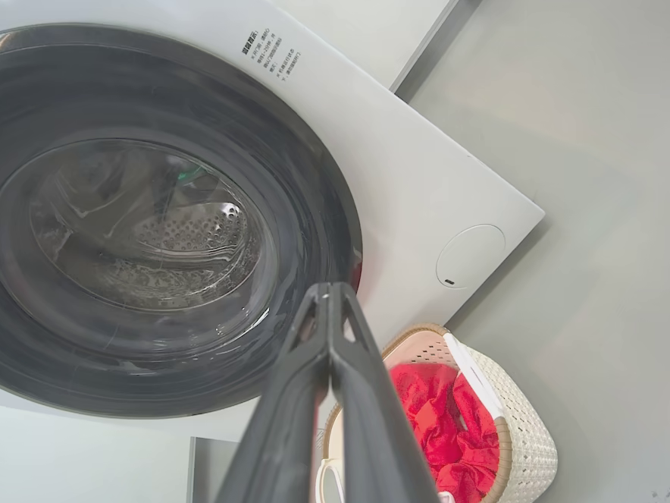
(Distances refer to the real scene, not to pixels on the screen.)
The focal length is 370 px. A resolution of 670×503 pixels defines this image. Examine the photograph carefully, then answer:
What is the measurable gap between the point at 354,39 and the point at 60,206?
77.8 centimetres

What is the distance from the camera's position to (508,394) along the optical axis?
36.4 centimetres

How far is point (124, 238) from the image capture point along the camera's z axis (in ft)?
1.573

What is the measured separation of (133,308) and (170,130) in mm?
264

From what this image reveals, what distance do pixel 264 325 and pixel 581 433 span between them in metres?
0.403

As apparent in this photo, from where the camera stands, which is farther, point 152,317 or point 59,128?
point 152,317

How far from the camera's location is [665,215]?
1.345ft

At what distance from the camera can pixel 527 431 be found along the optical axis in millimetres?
340

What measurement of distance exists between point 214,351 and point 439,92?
771mm

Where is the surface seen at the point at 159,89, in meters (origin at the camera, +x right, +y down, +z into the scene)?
(-0.159, -0.147, 0.356)

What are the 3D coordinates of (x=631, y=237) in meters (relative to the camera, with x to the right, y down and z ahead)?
(0.353, -0.018, 0.430)

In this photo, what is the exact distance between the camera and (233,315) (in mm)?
520

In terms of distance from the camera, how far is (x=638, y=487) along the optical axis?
0.316m

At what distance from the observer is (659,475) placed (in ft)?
1.008

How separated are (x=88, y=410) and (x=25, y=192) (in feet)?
1.021

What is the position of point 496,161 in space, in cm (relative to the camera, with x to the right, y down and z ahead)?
(28.5, -15.8, 66.3)

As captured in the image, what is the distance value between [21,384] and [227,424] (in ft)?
0.937

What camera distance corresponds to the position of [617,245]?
0.440m

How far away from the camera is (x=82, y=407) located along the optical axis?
512 mm

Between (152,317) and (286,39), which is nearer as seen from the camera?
(286,39)

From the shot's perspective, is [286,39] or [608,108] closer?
[286,39]
